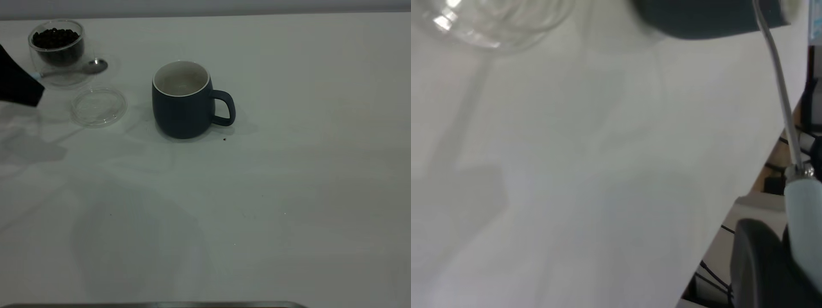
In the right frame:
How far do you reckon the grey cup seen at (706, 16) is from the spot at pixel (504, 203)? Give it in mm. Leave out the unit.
157
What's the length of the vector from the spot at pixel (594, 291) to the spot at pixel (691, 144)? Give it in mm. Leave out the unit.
161
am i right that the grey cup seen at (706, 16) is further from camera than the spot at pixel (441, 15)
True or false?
True
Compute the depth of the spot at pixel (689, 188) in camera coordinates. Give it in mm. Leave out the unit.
367
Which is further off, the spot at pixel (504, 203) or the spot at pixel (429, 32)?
spot at pixel (504, 203)
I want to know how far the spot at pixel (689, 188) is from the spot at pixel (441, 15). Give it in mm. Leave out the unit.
266
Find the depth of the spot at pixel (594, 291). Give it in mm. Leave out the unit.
260
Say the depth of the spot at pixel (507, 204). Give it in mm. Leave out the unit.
190
